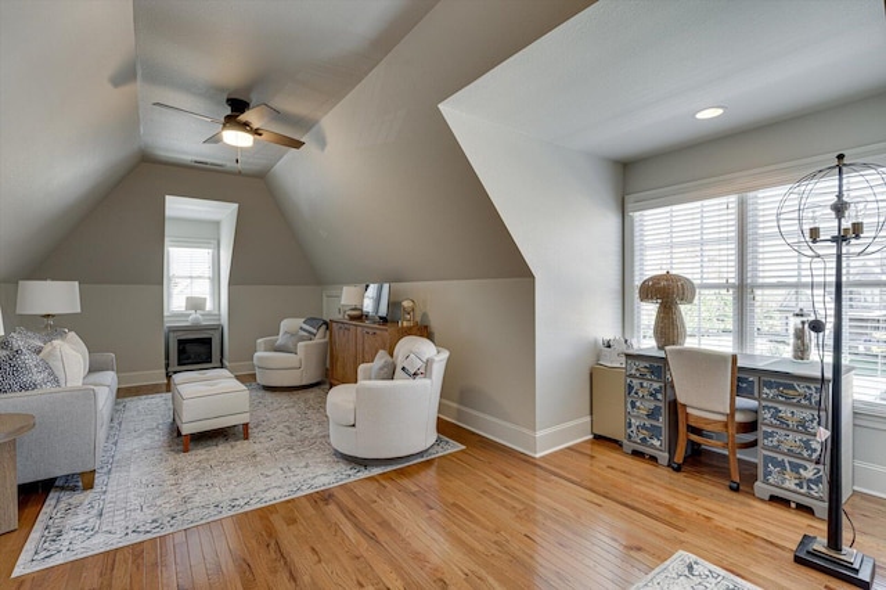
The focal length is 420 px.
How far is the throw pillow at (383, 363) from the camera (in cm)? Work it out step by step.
Edge pixels: (382, 349), (382, 380)
True size ≈ 26.8 cm
Size in pixels = 380 - 349 = 31 px
Depth = focal length · true size / size in pixels = 420 · 26.8 / 31 = 363.1 cm
